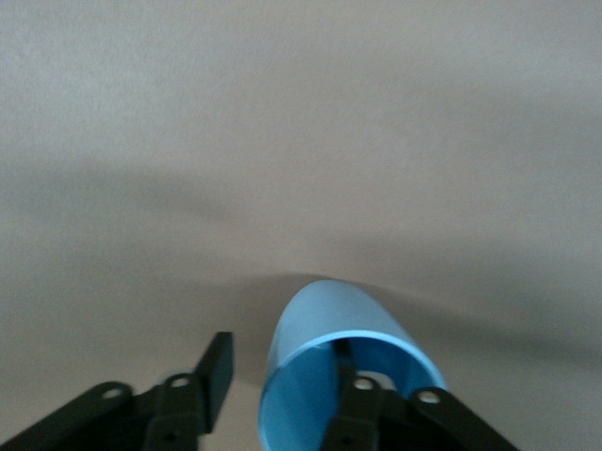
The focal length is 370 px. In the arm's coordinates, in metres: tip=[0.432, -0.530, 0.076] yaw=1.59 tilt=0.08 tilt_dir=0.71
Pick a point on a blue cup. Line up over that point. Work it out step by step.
Blue cup: pixel (329, 310)
Where the gripper would land: (282, 325)
Error right in the image: about 0.023 m
Error up in the image: about 0.024 m
Image right, in the arm's axes = (cos(yaw), sin(yaw)) = (cos(1.59), sin(1.59)) = (-0.019, 1.000)
Image up, in the arm's axes = (-sin(yaw), cos(yaw)) = (-1.000, -0.019)
Move = error right * image right + error up * image up = 0.023 * (-0.019, 1.000) + 0.024 * (-1.000, -0.019) = (-0.024, 0.023) m
New position = tip + move = (0.432, -0.530) + (-0.024, 0.023) = (0.408, -0.507) m
Distance to move = sqrt((-0.024)^2 + 0.023^2) = 0.033 m
Lined up before moving (within 0.02 m)? 0.033 >= 0.02, so no
